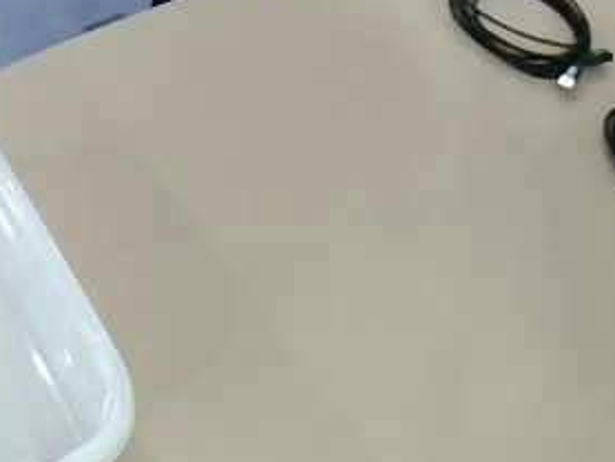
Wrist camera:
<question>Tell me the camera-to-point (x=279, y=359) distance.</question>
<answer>About 524mm.</answer>
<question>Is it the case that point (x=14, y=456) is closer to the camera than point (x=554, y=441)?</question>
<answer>yes</answer>
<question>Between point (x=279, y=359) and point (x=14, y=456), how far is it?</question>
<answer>My estimate is 183mm.</answer>
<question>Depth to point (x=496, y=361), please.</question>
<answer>Somewhere near 556mm.</answer>
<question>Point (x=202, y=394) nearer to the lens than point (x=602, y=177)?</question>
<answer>yes</answer>
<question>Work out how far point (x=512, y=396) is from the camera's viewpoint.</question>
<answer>Approximately 542mm.</answer>
